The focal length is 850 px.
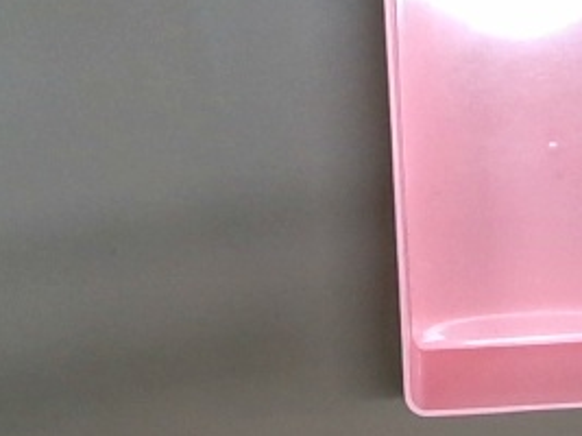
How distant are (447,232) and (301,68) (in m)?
0.162

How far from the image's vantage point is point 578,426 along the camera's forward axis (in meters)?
0.645

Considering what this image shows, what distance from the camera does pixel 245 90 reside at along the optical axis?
619 mm

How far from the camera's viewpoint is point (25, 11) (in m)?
0.622

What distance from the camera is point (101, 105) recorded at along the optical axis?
630mm

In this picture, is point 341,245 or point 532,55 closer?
point 532,55

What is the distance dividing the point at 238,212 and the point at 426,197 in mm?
140

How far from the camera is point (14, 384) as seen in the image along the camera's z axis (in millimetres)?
679

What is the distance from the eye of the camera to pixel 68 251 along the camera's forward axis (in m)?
0.654

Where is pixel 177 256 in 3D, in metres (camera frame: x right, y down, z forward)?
(-0.085, 0.029, 0.647)

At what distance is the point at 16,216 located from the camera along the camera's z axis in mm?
653

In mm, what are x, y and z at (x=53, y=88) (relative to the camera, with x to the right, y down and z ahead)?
(-173, -95, 631)

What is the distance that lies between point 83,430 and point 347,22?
379mm

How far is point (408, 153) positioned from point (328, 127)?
0.062 metres

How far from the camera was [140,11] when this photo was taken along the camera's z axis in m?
0.615

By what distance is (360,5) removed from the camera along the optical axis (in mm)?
600

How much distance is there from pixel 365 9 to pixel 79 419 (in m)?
0.388

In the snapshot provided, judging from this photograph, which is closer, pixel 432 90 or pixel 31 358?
pixel 432 90

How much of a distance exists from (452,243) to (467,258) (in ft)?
0.054

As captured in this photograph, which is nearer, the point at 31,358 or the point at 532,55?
the point at 532,55

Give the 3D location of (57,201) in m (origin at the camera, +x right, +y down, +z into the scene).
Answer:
(-0.174, -0.012, 0.647)
